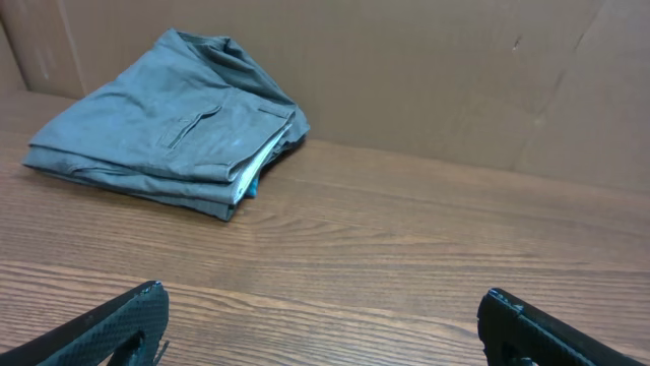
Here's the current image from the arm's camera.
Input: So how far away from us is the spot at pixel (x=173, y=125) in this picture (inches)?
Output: Around 16.6 in
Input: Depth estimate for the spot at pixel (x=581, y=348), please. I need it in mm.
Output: Around 61 mm
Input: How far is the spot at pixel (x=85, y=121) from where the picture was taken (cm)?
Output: Around 39.0 cm
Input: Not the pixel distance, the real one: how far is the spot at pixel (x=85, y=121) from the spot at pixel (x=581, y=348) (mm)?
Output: Around 481 mm
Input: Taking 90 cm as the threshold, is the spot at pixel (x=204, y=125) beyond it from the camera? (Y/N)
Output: N
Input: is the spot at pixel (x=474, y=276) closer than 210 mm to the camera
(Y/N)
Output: N
